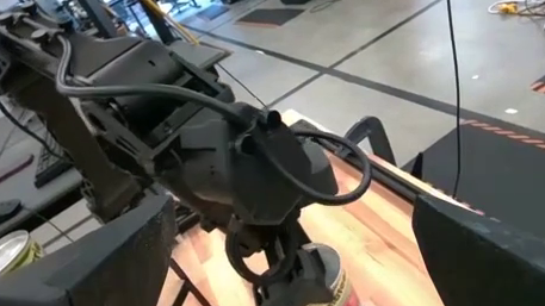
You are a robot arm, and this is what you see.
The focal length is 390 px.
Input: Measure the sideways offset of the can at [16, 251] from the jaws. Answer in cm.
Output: Best guess: 24.8 centimetres left.
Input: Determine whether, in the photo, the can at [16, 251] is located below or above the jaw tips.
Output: The can at [16, 251] appears below the jaw tips in the photo.
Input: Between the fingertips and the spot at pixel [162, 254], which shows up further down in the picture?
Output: In the picture, the spot at pixel [162, 254] appears further down.
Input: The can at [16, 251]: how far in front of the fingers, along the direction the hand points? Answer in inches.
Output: Close to 8.4 inches.
